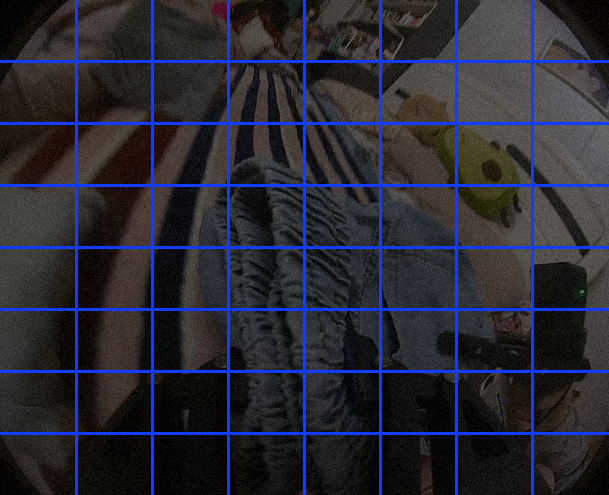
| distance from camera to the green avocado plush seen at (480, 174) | 580 millimetres |
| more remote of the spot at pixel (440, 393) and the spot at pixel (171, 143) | the spot at pixel (171, 143) |
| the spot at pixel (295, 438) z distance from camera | 65 millimetres |
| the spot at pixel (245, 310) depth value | 92 millimetres |
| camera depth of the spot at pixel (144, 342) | 132 millimetres |
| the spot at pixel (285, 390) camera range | 73 millimetres |
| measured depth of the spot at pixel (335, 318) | 89 millimetres |
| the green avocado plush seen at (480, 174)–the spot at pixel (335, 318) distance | 817 millimetres |
